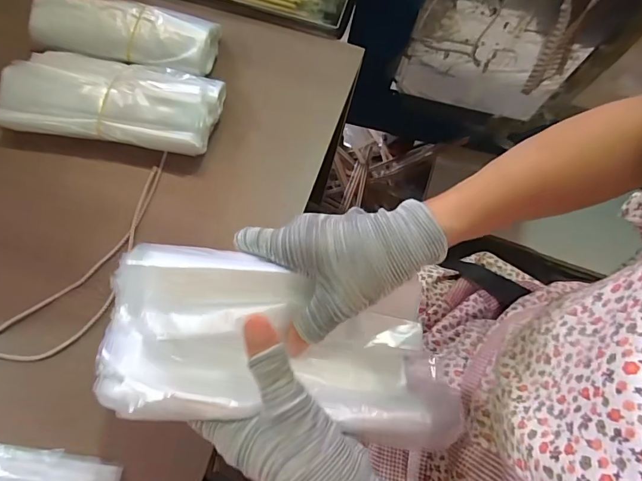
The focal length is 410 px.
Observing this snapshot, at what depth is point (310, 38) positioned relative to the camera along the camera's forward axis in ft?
1.660

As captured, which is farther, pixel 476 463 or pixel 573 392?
pixel 476 463

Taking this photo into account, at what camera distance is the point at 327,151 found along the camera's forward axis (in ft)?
1.484

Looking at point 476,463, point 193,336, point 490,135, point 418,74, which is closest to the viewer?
point 193,336

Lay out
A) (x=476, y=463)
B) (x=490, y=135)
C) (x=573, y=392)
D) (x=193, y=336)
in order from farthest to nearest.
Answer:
(x=490, y=135) → (x=476, y=463) → (x=193, y=336) → (x=573, y=392)

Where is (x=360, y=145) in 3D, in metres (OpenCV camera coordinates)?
(0.095, -0.239, 1.046)

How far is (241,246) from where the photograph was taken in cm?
29.0

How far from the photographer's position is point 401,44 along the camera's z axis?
69.5 cm

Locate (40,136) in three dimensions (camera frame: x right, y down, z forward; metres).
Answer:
(-0.297, -0.110, 0.404)

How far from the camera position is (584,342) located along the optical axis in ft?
0.763

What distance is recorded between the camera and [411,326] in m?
0.308

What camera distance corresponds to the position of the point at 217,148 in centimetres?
43.5

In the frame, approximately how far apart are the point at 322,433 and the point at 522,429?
0.360ft

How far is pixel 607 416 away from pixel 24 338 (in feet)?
1.344

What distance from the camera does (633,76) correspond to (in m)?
0.669

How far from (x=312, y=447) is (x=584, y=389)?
13.5cm

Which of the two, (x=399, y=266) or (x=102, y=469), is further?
(x=102, y=469)

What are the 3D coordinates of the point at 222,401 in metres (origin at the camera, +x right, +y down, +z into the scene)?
(-0.060, 0.097, 0.240)

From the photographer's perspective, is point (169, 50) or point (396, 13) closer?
point (169, 50)

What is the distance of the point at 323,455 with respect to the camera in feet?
0.711

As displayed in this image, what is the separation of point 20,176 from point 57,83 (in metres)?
0.103

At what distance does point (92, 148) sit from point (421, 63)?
1.798ft

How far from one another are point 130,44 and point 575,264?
85.9 centimetres
